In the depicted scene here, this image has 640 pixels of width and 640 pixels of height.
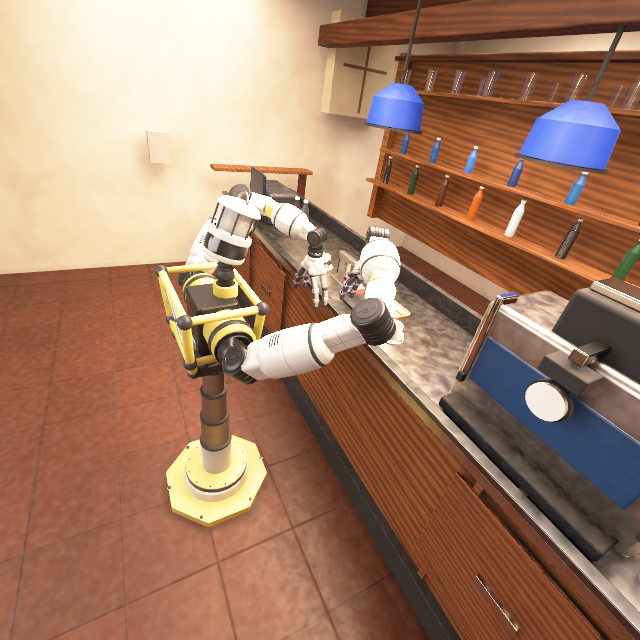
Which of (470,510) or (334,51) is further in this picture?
(334,51)

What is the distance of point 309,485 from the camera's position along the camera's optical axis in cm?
218.9

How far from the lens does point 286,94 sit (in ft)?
13.372

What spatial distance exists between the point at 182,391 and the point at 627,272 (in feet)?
10.265

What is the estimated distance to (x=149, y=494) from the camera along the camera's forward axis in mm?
2012

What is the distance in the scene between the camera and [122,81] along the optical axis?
3.359 metres

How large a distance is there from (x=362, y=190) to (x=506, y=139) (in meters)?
2.604

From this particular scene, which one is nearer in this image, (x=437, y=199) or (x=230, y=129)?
(x=437, y=199)

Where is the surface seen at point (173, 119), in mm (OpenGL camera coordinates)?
(-1572, 2152, -3707)

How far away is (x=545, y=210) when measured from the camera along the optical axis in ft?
8.780

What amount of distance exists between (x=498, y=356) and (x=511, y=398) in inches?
5.80

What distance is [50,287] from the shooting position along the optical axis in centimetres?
365.8

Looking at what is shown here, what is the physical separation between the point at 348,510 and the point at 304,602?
52.6 cm

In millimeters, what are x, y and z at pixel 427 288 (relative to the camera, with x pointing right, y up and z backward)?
(658, 193, -2115)

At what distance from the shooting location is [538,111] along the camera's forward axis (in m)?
2.614

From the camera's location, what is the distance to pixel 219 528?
1909mm

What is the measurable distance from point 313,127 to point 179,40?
168.0 cm

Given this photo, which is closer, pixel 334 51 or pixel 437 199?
pixel 437 199

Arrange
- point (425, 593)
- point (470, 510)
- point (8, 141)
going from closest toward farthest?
point (470, 510)
point (425, 593)
point (8, 141)

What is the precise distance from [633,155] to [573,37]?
7.830ft

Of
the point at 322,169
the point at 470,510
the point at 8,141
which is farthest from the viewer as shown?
the point at 322,169

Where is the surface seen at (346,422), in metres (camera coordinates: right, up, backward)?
(0.162, -0.628, -2.115)

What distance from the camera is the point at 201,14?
3.360 metres
